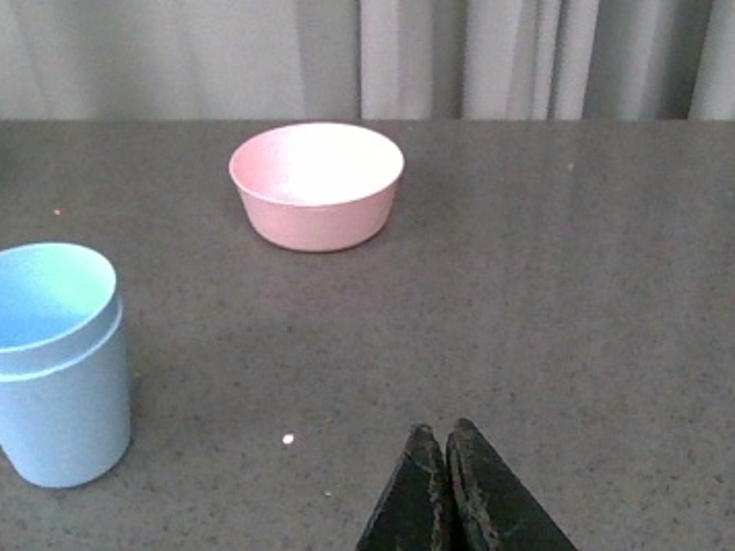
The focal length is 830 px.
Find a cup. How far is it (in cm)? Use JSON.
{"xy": [27, 320], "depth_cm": 39.5}
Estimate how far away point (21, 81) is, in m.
0.726
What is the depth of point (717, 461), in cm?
40.2
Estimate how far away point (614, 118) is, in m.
0.756
